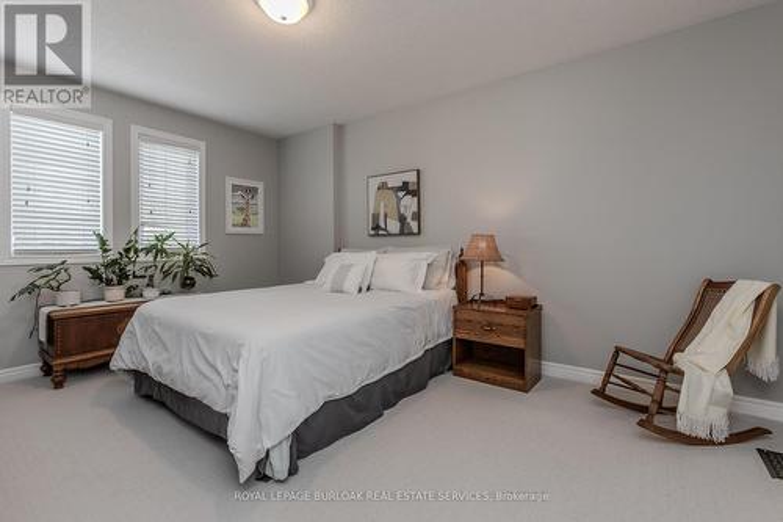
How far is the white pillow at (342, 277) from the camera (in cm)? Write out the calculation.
Edge pixels: (329, 278), (362, 278)
True size: about 31.4 cm
Apparent size = 362 - 329 = 33 px
Focal length: about 360 px
Depth = focal length * true size / apparent size = 360 * 31.4 / 33 = 342.5 cm
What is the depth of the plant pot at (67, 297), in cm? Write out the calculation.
Edge pixels: (55, 298), (81, 298)
True size: about 22.7 cm
Apparent size = 81 - 55 = 26 px
Depth = focal length * true size / apparent size = 360 * 22.7 / 26 = 314.3 cm
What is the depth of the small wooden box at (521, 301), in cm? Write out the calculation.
Edge pixels: (504, 302), (537, 302)
True size: about 27.7 cm
Apparent size = 537 - 504 = 33 px
Depth = focal length * true size / apparent size = 360 * 27.7 / 33 = 302.2 cm
